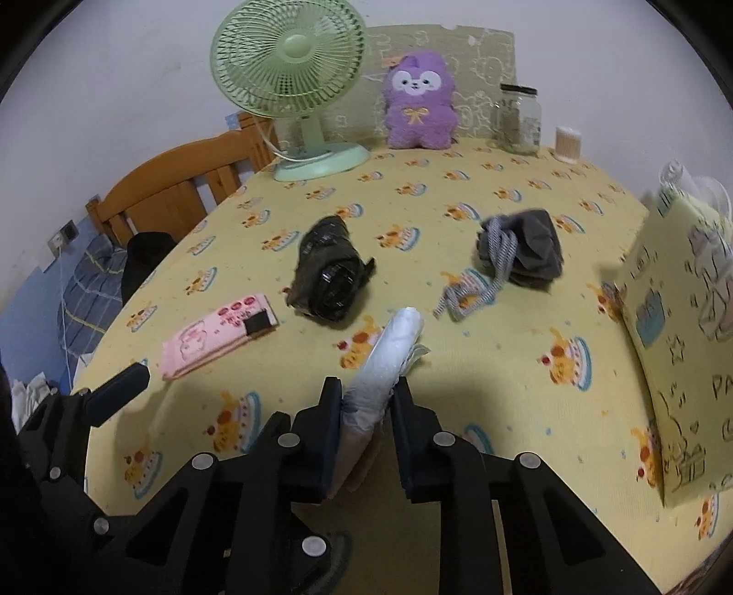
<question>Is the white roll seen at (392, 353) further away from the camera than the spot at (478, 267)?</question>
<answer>No.</answer>
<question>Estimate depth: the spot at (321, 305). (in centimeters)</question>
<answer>14.9 centimeters.</answer>
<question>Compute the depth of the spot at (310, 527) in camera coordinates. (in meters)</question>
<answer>0.093 meters.</answer>
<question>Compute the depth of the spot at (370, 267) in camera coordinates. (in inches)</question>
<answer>7.9 inches.</answer>
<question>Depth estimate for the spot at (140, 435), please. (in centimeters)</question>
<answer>12.9 centimeters.</answer>
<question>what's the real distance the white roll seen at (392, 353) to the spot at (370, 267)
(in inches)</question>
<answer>3.8 inches.</answer>
